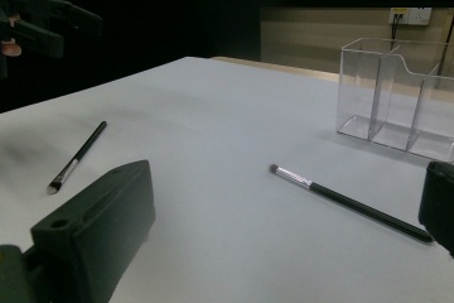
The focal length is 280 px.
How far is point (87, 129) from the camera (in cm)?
40.1
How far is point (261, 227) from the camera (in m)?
0.222
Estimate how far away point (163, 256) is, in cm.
20.6
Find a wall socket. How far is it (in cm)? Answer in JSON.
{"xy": [415, 15], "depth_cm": 125.3}
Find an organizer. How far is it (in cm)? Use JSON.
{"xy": [411, 82], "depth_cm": 25.4}
